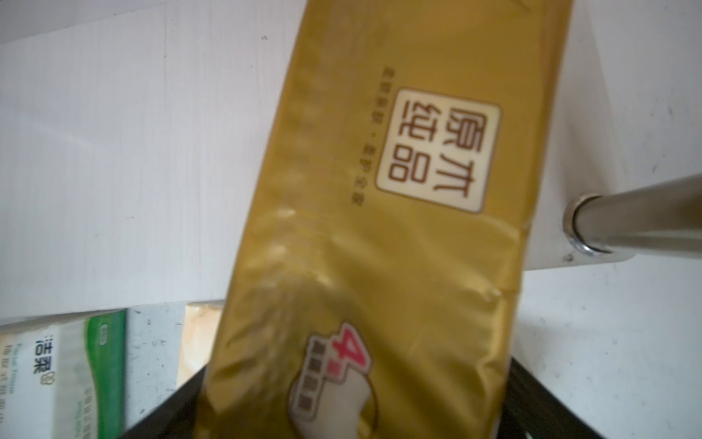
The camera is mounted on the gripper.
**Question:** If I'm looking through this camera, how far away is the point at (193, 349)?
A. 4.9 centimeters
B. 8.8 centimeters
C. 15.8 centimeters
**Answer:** C

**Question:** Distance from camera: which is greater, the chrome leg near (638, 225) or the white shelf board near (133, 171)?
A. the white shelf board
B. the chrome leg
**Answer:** A

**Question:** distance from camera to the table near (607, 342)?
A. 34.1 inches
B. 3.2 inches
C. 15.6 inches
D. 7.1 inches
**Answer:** D

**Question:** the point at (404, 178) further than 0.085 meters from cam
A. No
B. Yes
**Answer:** A

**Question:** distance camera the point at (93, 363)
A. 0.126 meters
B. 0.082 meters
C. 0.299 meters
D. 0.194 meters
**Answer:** D

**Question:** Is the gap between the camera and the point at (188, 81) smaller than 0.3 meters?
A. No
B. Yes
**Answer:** B

